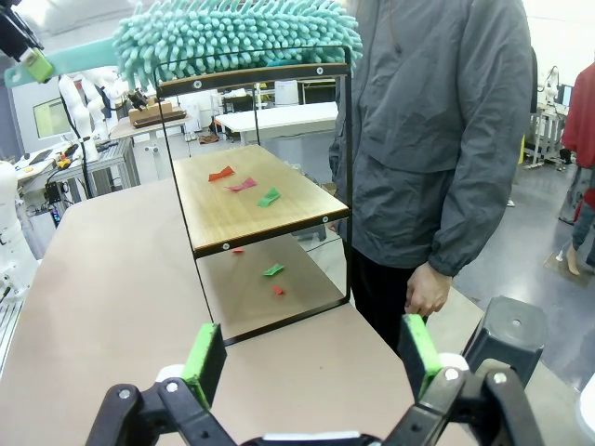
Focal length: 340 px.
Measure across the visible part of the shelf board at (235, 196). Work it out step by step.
Actual size ≈ 20.0 cm
Opposite edges: (183, 210), (307, 179)
Apparent size = √((307 − 183)² + (210 − 179)²) = 128 px
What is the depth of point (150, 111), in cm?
220.1
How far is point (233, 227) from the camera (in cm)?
40.8
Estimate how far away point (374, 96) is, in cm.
53.2
